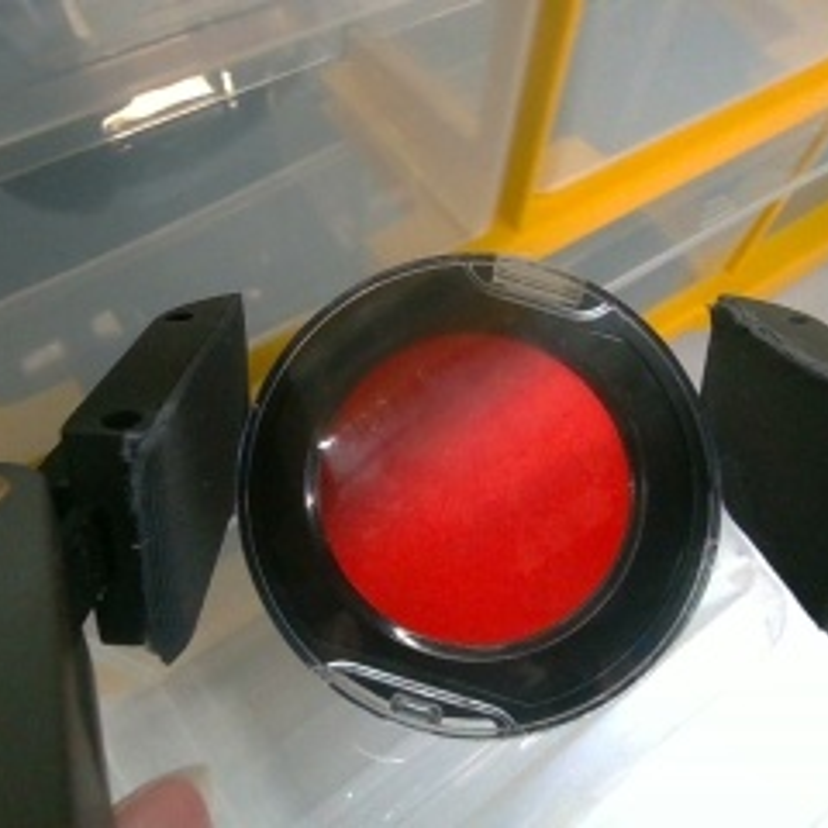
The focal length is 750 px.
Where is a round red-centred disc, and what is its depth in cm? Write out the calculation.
Location: (474, 467)
Opposite edges: (319, 491), (629, 491)
Apparent size = 629 - 319 = 310 px
Actual size ≈ 3.4 cm
Distance = focal length * actual size / apparent size = 750 * 3.4 / 310 = 8.2 cm
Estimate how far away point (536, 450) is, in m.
0.08
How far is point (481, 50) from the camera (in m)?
0.12
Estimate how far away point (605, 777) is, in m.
0.22
